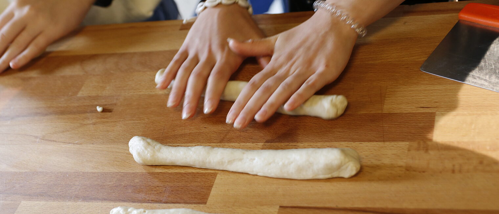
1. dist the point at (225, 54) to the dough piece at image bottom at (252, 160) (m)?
About 0.184 m.
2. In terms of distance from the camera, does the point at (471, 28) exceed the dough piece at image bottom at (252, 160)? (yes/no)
Yes.
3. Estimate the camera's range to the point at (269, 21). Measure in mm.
About 725 mm.
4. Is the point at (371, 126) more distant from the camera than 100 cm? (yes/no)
No.
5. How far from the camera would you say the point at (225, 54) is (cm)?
About 62.7 cm.
